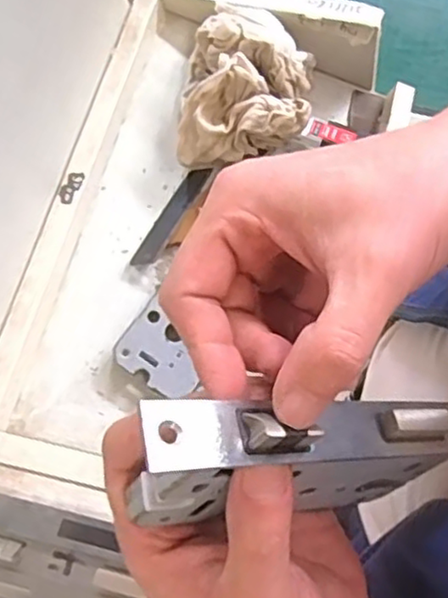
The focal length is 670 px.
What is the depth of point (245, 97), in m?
0.495
